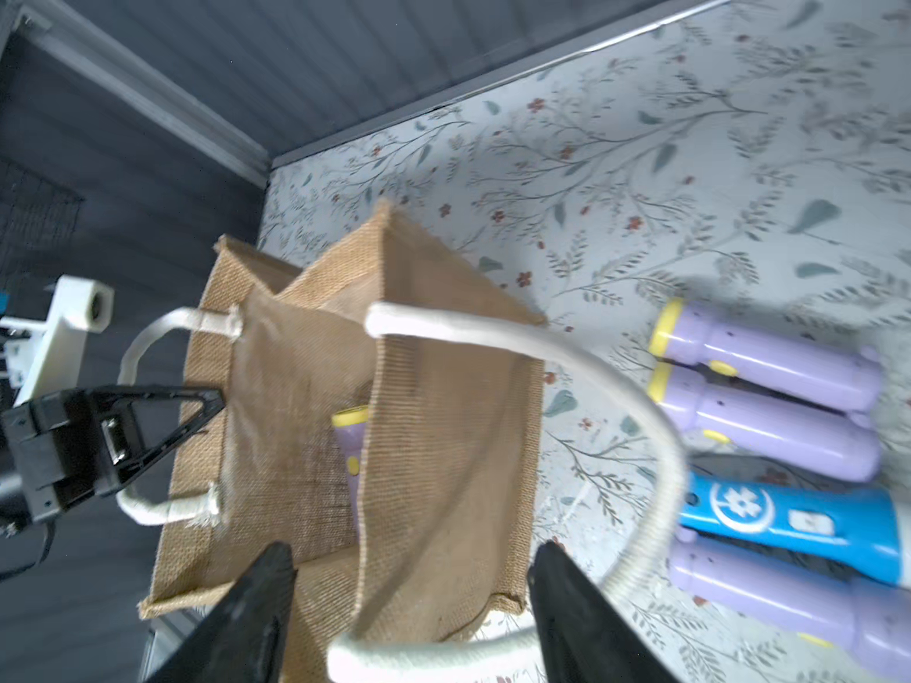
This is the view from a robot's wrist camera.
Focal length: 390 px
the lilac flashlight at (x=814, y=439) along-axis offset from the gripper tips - 0.131 m.
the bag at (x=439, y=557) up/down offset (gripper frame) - Down 0.104 m.
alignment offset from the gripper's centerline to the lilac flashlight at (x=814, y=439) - Right 0.247 m, down 0.071 m.
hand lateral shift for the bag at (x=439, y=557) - Right 0.011 m.
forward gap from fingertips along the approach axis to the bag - 0.078 m.
